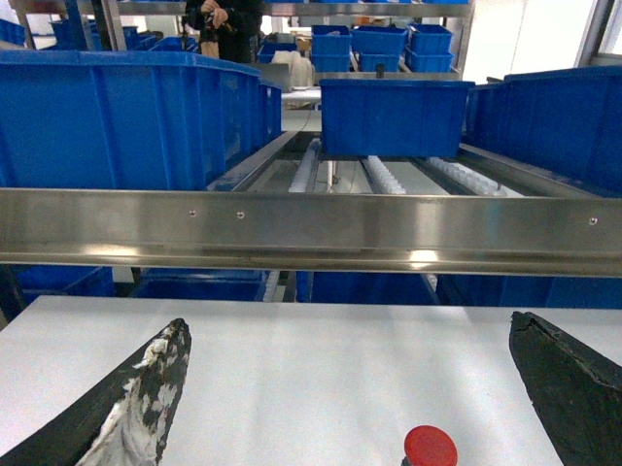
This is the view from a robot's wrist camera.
Could you estimate how far the surface at (48, 220) is from the camera? I need it in inches. No need to be exact. Spell it out.
Answer:
seventeen inches
The surface at (202, 221) or the surface at (334, 102), which one's closer?
Answer:
the surface at (202, 221)
whether the surface at (260, 121) is farther from the viewer than the surface at (200, 325)
Answer:
yes
Is the surface at (298, 344) nearer the camera than the surface at (152, 415) is?
Answer:
no
What's the length of the vector from the surface at (200, 325) to the surface at (260, 121)? I need it in inches. No need to be exact. Spell it out.
Answer:
seventeen inches
Straight-line distance, the surface at (334, 102) to the surface at (152, 415)? I need it in inches. No need to be exact. Spell it out.
Answer:
thirty-five inches
Could you tell me how far apart the surface at (202, 221) and the surface at (48, 220) really are? I need it in inches. No need to be exact. Spell it out.
Answer:
seven inches
